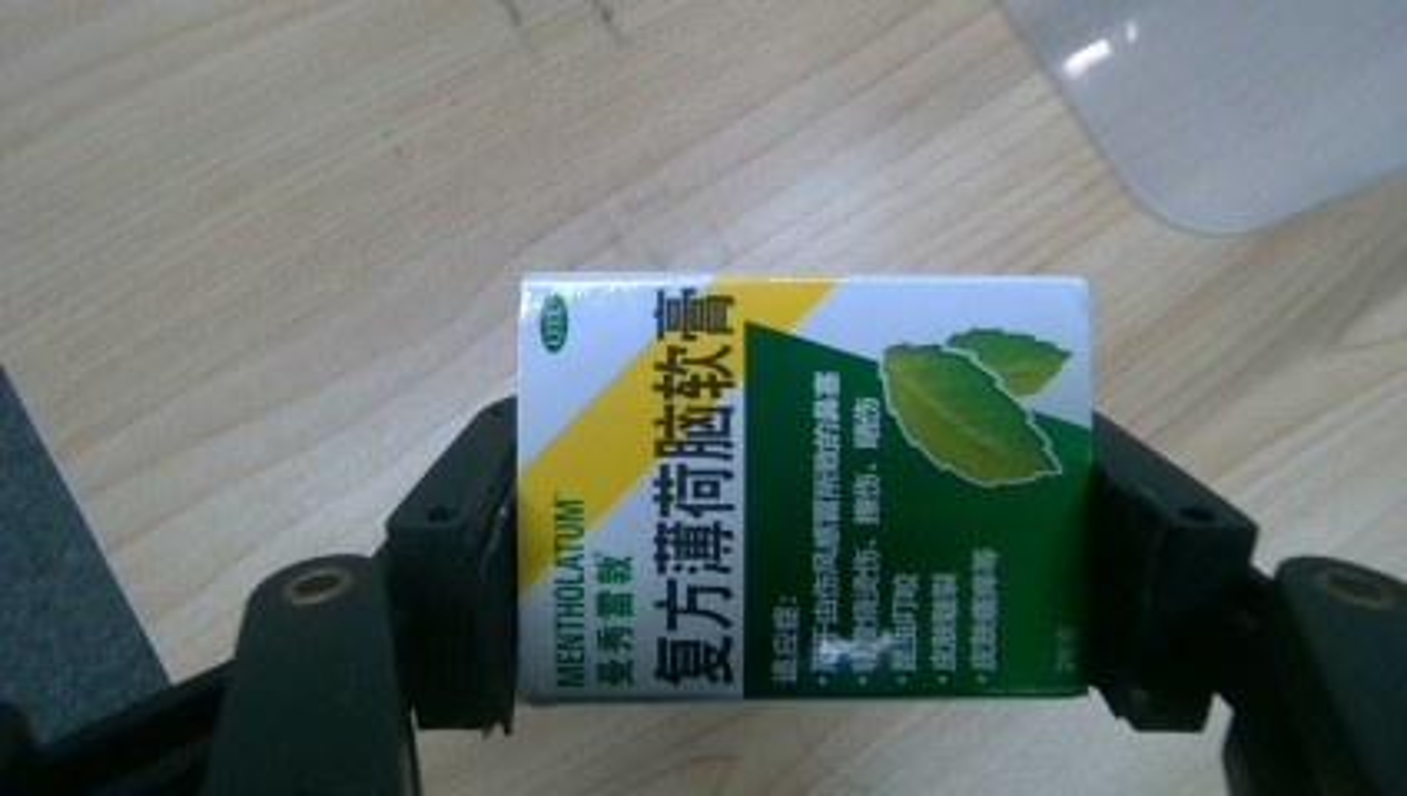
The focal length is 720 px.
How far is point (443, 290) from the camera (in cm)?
17.1
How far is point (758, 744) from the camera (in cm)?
16.0
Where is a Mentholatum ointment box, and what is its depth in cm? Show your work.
Location: (804, 439)
Endpoints: (519, 485), (1086, 485)
Size in pixels = 1086 − 519 = 567 px
Real size ≈ 6.1 cm
Depth = focal length × real size / size in pixels = 720 × 6.1 / 567 = 7.7 cm
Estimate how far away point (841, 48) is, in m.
0.182
